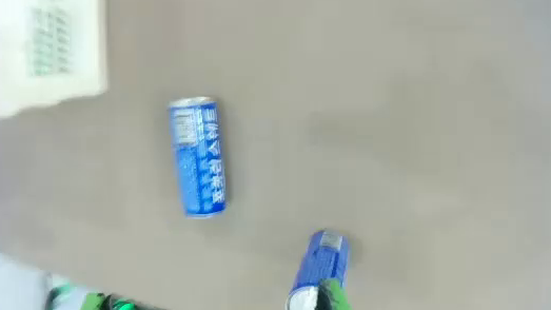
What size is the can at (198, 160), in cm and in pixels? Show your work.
Real size ~ 13.6 cm
Opposite edges: (191, 98), (205, 217)
Apparent size = sqrt((205 - 191)**2 + (217 - 98)**2) = 120 px
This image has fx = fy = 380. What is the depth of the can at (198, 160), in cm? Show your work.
Distance from the camera = focal length * real size / apparent size = 380 * 13.6 / 120 = 43.1 cm
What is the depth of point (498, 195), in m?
0.351
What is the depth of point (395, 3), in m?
0.332
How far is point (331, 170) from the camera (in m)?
0.418
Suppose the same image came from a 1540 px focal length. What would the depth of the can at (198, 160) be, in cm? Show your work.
Distance from the camera = focal length * real size / apparent size = 1540 * 13.6 / 120 = 174.5 cm
